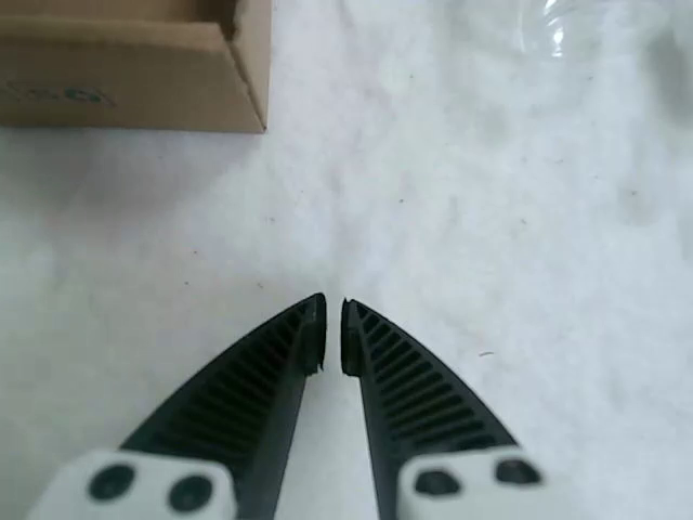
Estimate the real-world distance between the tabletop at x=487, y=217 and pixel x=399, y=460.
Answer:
Approx. 9.4 cm.
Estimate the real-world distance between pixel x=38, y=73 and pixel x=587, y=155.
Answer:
Approx. 15.4 cm.
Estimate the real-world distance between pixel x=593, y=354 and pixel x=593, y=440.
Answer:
Approx. 2.7 cm.
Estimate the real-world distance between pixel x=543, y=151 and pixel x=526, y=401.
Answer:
Approx. 8.0 cm.
